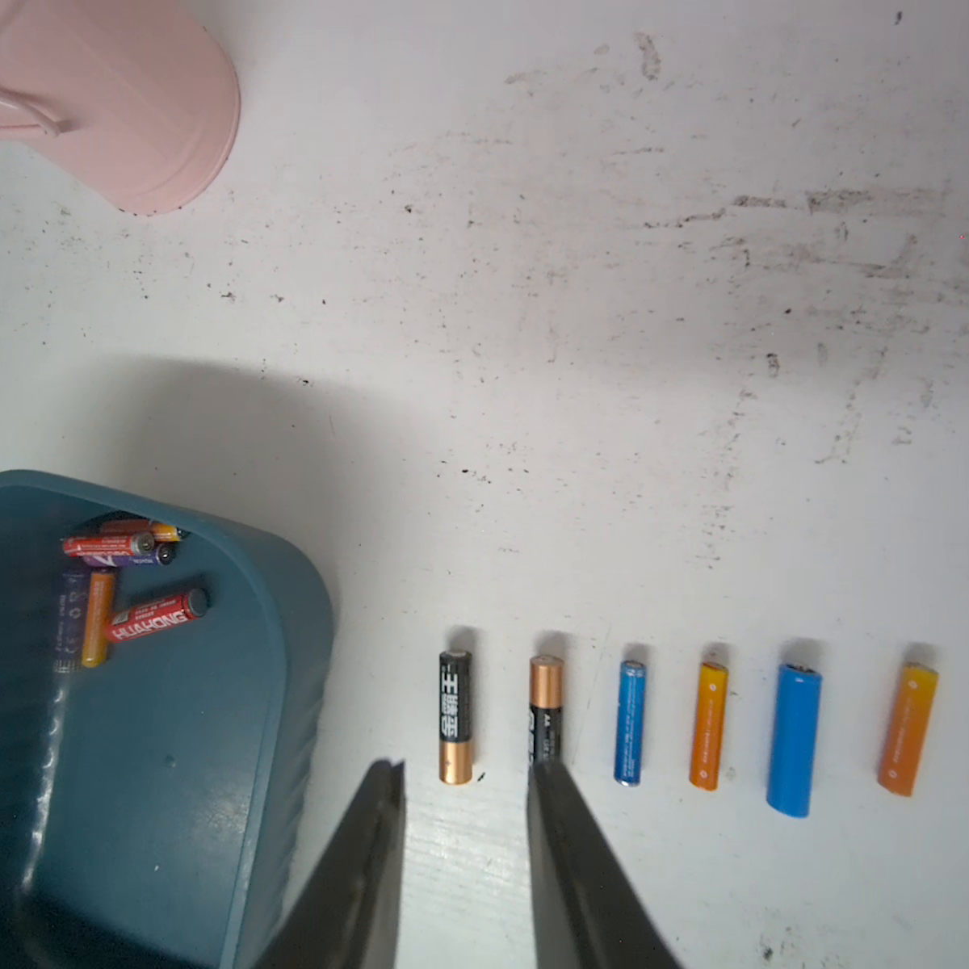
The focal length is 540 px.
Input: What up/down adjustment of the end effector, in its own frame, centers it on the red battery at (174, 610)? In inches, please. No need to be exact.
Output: 3 inches down
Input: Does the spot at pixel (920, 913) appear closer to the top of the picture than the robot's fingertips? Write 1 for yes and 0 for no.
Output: 0
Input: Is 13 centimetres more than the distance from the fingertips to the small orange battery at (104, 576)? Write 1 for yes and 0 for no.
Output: 0
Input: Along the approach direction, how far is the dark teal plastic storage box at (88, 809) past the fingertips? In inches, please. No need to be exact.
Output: 4 inches
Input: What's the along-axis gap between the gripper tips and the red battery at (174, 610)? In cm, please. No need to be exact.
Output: 13 centimetres
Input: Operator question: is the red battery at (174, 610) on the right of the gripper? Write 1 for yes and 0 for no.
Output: 0
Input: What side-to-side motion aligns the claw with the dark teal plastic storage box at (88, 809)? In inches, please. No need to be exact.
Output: 7 inches to the left
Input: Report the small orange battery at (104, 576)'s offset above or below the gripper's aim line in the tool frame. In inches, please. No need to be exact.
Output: 3 inches down
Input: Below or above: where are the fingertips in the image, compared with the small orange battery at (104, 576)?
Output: below
